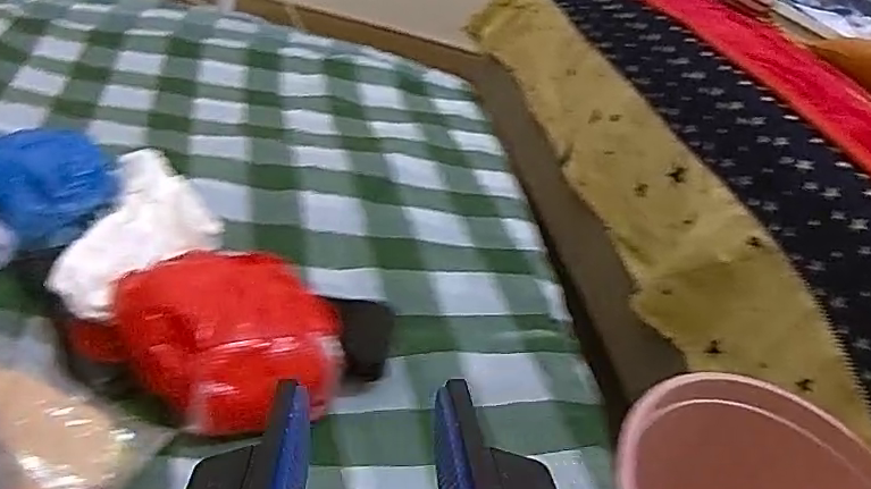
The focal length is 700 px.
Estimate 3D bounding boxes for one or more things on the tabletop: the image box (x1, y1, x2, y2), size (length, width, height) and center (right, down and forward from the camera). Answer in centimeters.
1. red plastic bag: [114, 252, 341, 436], [7.4, 5.9, 3.4], [-7.1, 3.7, 23.8] cm

